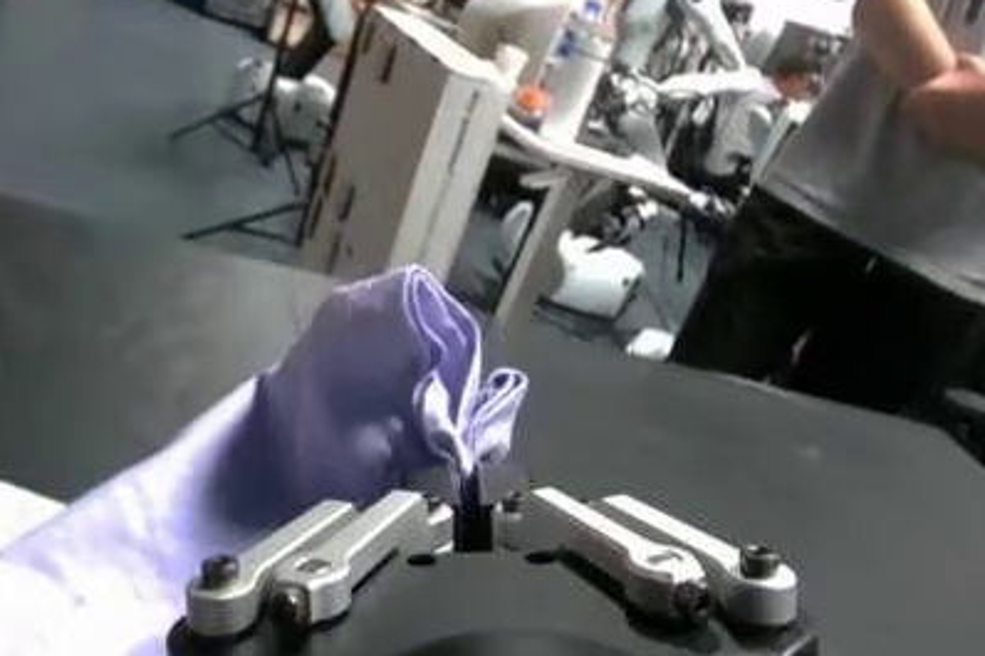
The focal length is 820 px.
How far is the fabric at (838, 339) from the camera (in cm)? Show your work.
True span ≈ 36.6 cm
Edges: (709, 271), (934, 391)
Apparent span = √((934 - 709)² + (391 - 271)²) = 255 px
Depth = focal length × true span / apparent span = 820 × 36.6 / 255 = 117.7 cm
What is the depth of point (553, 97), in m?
1.47
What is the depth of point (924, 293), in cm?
112.9
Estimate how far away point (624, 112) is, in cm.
259.8
